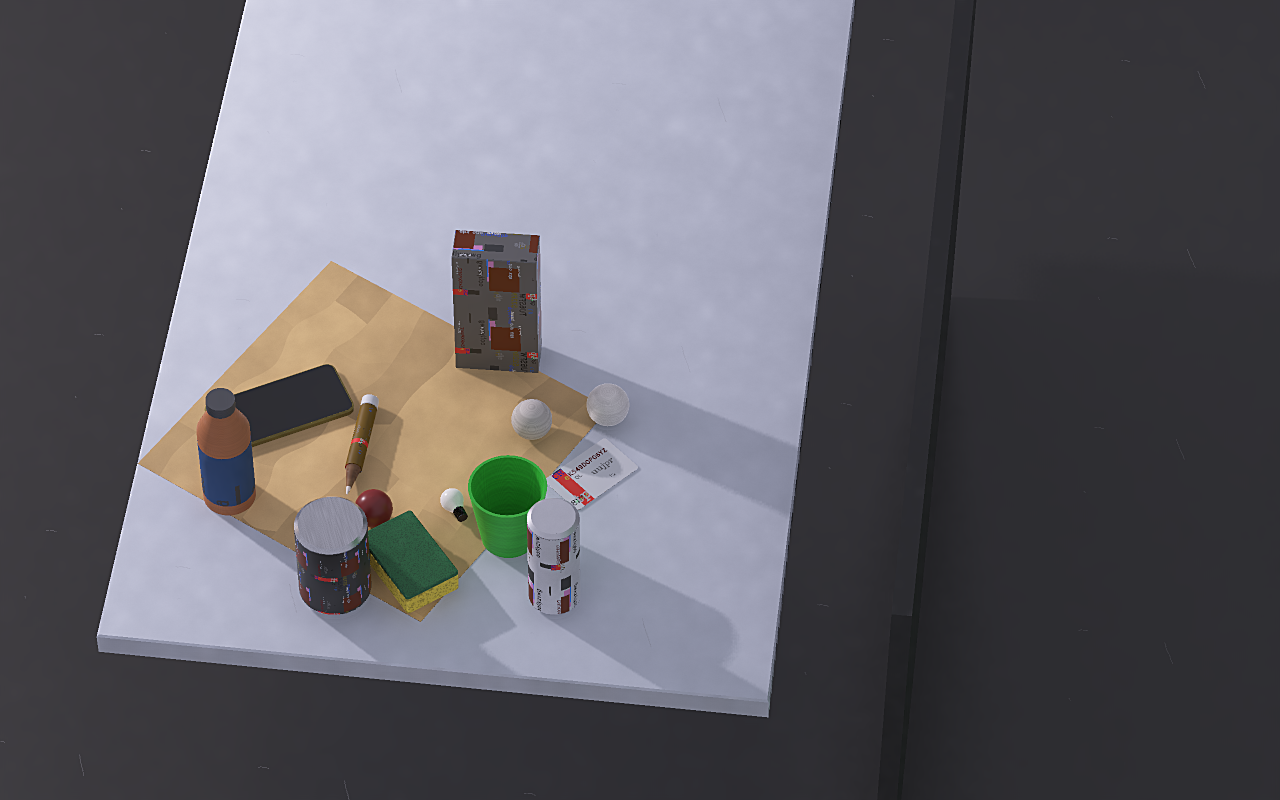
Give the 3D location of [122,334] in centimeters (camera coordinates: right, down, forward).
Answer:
(-64.4, -8.2, 590.6)

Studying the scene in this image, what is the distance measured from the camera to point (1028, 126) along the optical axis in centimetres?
613.5

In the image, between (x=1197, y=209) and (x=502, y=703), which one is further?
(x=1197, y=209)

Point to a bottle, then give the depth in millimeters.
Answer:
(225, 455), 4838 millimeters

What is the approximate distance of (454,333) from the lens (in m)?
5.00

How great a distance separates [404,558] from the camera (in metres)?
4.84

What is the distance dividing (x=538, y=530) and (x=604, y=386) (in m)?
0.28

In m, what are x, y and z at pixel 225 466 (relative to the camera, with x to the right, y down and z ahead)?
(-0.424, 0.068, 4.851)

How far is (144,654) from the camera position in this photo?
190.26 inches

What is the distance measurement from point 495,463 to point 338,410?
22.2 centimetres

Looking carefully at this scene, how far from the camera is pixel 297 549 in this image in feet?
15.68

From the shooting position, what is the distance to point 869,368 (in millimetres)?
5877

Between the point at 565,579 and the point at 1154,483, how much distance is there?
1203mm

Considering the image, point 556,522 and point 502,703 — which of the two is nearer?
point 556,522

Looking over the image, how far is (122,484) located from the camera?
575.6 centimetres

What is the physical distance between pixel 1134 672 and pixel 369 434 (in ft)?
3.61

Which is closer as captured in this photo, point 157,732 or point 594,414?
point 594,414

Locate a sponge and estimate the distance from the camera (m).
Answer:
(410, 562), 4.839 m

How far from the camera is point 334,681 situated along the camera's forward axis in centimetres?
557.1
